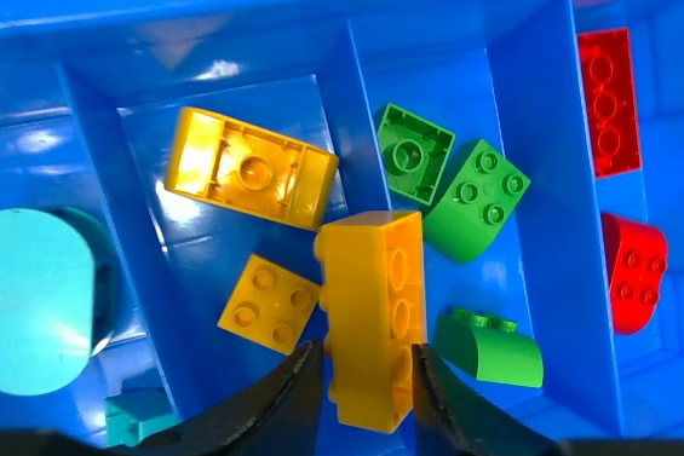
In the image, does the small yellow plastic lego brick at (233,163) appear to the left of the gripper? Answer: yes
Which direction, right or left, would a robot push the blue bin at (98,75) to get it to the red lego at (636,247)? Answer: right
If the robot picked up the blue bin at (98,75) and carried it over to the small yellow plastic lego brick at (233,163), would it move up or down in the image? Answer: down
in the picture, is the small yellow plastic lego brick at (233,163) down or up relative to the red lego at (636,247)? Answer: up
